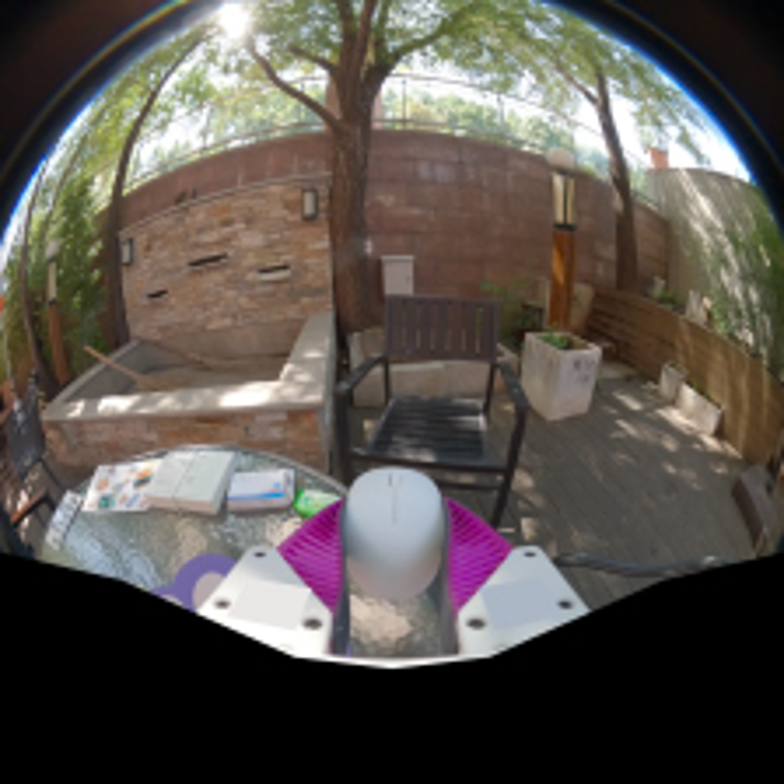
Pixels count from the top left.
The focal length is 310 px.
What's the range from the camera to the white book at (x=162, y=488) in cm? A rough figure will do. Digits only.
37
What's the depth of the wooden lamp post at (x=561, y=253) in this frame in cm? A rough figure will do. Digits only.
199
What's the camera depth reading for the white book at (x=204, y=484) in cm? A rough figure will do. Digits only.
40
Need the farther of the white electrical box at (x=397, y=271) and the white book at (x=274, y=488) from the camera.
white electrical box
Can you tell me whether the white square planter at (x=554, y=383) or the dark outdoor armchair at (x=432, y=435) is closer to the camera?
dark outdoor armchair
